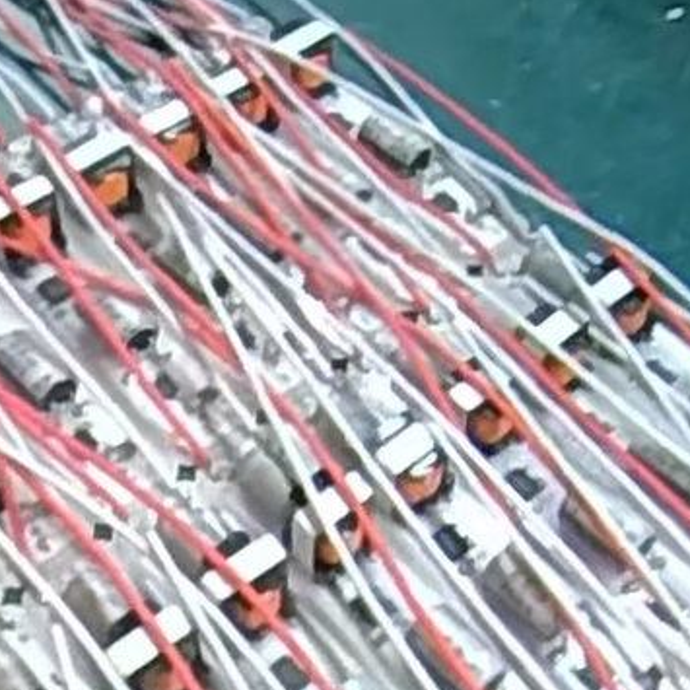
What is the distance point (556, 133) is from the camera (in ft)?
0.843

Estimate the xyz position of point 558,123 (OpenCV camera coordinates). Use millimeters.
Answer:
(38, -40, 258)

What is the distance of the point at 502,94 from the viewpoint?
266 millimetres

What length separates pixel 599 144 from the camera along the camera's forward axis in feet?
0.844

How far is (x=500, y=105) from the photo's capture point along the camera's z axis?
0.264m

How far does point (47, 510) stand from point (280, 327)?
44 mm

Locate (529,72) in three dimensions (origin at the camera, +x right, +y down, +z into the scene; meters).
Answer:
(0.034, -0.050, 0.268)

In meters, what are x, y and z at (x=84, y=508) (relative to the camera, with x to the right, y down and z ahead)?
(-0.037, 0.023, 0.213)

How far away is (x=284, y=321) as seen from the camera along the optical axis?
8.96 inches

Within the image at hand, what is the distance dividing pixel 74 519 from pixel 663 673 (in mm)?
85

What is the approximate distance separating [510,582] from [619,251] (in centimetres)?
5.6

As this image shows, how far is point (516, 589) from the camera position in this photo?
0.197 meters

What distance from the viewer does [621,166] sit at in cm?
25.5

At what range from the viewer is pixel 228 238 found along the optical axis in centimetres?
23.3

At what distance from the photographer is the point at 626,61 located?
0.885 feet
